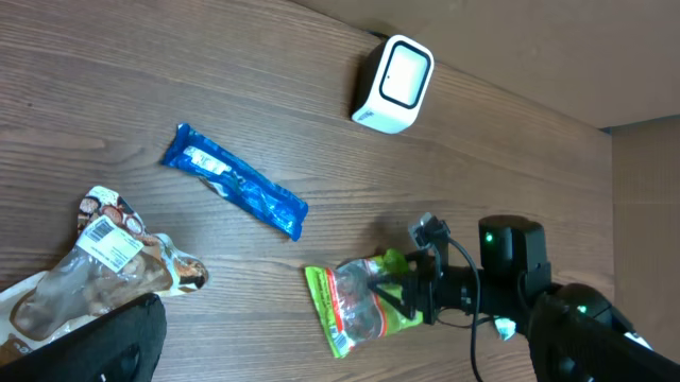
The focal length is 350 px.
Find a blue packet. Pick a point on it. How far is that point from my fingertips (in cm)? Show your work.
Where the fingertips would meet: pixel (338, 313), depth ≈ 9.5 cm
Blue packet: pixel (194, 154), depth ≈ 40.1 cm
Ahead = object depth - fingertip depth = 40.1 - 9.5 = 30.6 cm
Right of the fingertips ≈ -17.0 cm
Down from the fingertips ≈ -7.7 cm
Distance = √(ahead² + right² + down²) = √(30.6² + (-17.0)² + (-7.7)²) = 35.8 cm
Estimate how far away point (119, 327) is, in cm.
7.3
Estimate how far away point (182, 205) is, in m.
0.420
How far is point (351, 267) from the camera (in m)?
0.516
